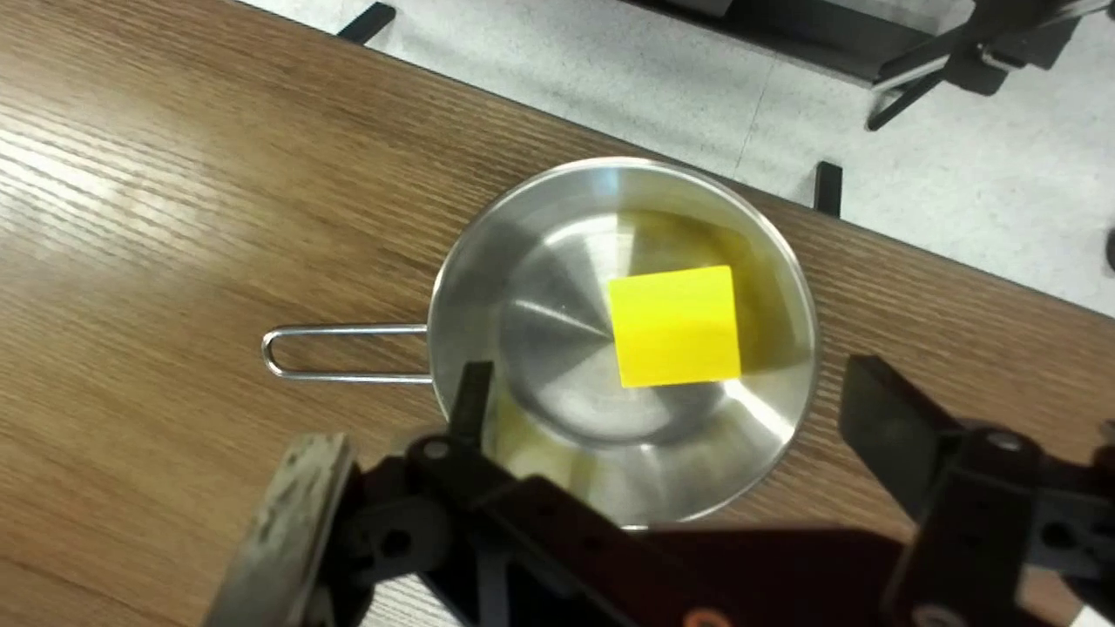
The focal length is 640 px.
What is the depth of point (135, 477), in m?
0.30
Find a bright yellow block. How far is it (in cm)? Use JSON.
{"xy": [672, 306], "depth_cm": 21.5}
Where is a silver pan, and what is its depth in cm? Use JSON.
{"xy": [656, 451], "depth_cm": 25.2}
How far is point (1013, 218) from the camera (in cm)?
87.2
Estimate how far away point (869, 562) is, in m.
0.09
